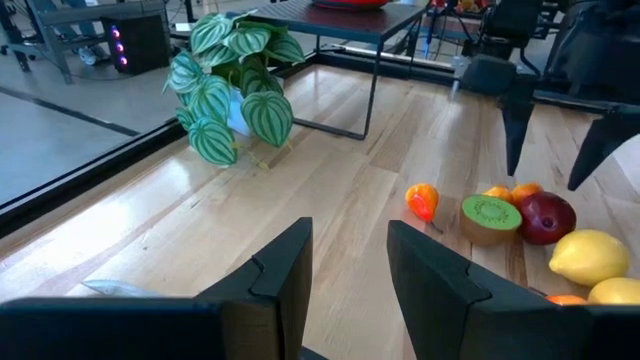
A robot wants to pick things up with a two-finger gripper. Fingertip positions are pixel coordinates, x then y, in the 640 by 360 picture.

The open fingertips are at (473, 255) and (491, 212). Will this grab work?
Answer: Yes

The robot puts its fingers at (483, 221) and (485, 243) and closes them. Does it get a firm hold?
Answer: No

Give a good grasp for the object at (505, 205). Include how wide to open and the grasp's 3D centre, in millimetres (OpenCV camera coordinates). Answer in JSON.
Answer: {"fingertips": [[442, 226], [517, 256]], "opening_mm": 65, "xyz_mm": [140, 51, 289]}

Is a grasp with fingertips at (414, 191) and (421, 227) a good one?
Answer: Yes

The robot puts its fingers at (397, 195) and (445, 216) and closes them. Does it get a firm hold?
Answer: Yes

